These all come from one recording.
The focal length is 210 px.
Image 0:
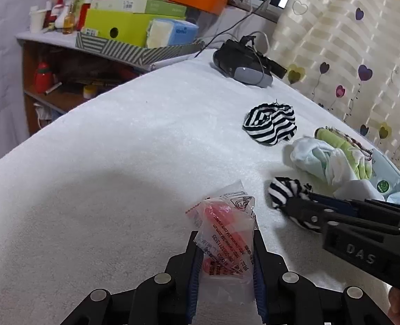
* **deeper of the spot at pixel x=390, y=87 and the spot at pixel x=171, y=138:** the spot at pixel x=390, y=87
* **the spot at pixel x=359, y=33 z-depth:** 0.502 meters
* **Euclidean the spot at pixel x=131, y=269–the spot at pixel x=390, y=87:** 0.924 meters
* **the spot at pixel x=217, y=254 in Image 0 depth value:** 0.089 meters
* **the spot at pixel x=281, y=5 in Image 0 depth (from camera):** 0.635 meters
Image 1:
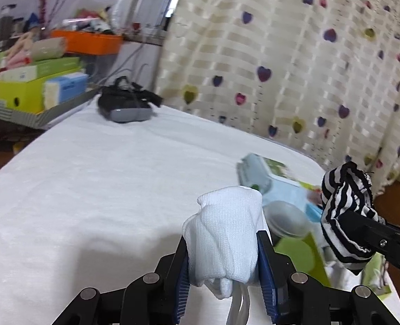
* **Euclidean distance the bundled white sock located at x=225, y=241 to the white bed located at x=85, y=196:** 0.254 meters
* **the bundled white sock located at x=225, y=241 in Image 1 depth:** 0.088 meters
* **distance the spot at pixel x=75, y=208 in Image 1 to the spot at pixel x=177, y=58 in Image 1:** 0.596 meters
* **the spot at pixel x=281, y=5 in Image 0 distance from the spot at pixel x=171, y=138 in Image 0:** 0.806 meters
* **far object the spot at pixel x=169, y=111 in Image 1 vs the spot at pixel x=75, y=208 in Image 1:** the spot at pixel x=169, y=111 in Image 1
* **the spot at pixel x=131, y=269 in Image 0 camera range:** 0.113 meters
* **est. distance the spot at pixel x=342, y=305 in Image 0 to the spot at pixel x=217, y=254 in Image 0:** 0.058 meters
